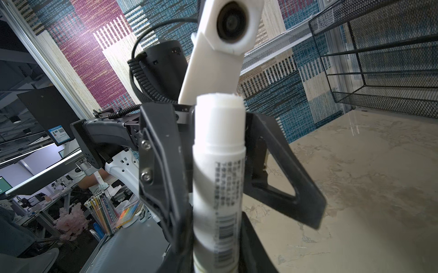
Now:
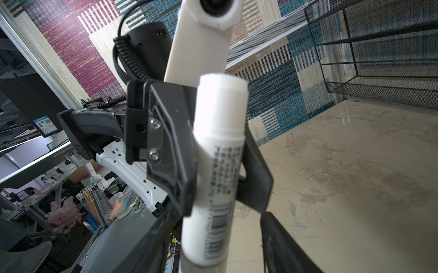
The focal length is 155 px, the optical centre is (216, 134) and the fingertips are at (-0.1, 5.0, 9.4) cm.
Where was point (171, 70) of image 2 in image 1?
[186, 90]
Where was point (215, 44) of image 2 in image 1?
[229, 67]
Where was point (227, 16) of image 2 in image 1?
[242, 43]
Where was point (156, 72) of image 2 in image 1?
[168, 87]
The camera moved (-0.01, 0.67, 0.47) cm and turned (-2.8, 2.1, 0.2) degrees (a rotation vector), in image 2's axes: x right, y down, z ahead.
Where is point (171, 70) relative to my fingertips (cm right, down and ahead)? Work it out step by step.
Same point in image 1: (186, 90)
Lens distortion: small
Without the rotation = (186, 90) rotated by (2.8, -2.1, -0.2) degrees = (179, 81)
Disparity in y = 81 − 70 = 11 px
Pixels from centre = 81 − 134 = -53 px
Depth = (focal length × move down − pixels from centre × move ahead) ÷ disparity = (155 × 0.67 − (-53) × 0.47) ÷ 11 = (103.85 − (-24.91)) ÷ 11 = 128.76 ÷ 11 = 11.7 cm
Right of the camera ≈ -3.4 cm
Down from the camera ≈ -4.6 cm
Offset = (right, down, depth) − fingertips = (-3.4, -4.6, 11.7) − (-0.1, 5.0, 9.4) = (-3.3, -9.6, 2.3) cm
If I closed now, would that point be between the fingertips? no
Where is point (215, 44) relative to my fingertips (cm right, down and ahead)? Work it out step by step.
Same point in image 1: (229, 67)
Lens distortion: small, but non-square pixels can throw off triangulation
Depth by eye ≈ 11.8 cm
Right of the camera ≈ -0.1 cm
Down from the camera ≈ -6.5 cm
Offset = (right, down, depth) − fingertips = (-0.1, -6.5, 11.8) − (-0.1, 5.0, 9.4) = (0.0, -11.5, 2.4) cm
If I closed now, would that point be between the fingertips? no
